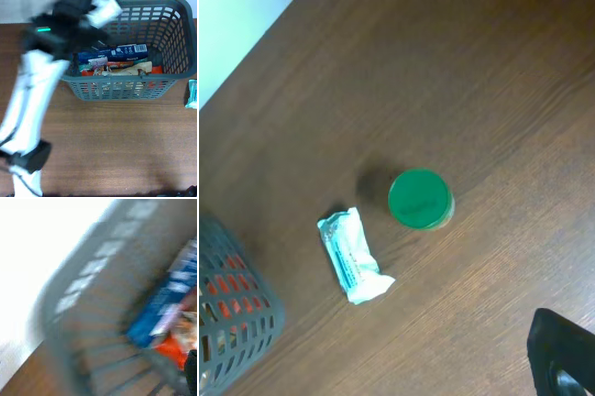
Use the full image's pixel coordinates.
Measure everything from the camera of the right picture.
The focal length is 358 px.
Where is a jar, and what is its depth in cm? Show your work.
Pixel: (420, 198)
Opposite edges: (388, 199), (453, 199)
Apparent size = 453 − 388 = 65 px
Actual size ≈ 7.0 cm
Depth = focal length × actual size / apparent size = 358 × 7.0 / 65 = 38.6 cm
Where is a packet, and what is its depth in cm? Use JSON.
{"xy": [353, 255], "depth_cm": 45.2}
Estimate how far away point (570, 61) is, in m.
0.430
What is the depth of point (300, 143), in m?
0.547
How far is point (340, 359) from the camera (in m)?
0.484
